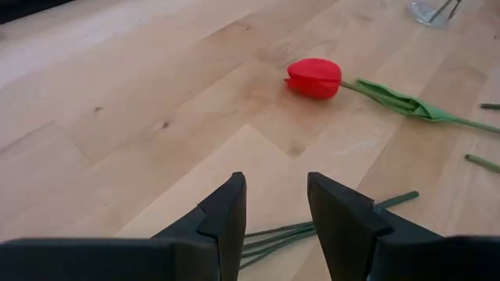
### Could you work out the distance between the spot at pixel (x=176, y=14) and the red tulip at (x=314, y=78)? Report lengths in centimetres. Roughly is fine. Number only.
16

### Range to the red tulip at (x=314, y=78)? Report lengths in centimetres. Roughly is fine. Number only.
20

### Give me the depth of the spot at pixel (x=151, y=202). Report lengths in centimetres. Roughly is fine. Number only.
16

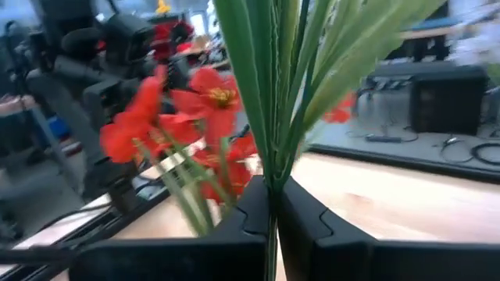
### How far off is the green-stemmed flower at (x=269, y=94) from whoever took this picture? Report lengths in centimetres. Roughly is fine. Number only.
9

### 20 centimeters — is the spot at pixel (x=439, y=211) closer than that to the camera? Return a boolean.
False

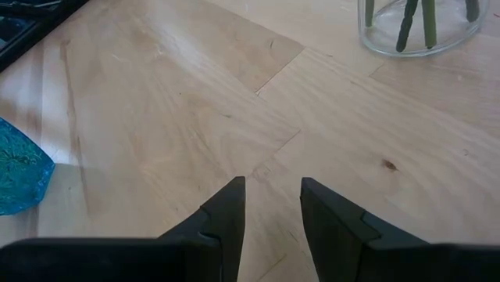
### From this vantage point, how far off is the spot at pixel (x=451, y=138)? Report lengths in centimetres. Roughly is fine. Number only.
10

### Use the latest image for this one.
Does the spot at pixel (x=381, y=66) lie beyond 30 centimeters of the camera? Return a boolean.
False

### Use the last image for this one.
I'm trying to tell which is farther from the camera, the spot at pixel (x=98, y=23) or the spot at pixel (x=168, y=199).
spot at pixel (x=98, y=23)

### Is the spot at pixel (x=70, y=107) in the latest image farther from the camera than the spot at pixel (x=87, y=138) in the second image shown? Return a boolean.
False

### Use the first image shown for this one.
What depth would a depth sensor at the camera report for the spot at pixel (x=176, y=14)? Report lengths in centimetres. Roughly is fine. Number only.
25

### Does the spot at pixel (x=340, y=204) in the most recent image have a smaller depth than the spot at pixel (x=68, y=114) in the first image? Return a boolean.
True

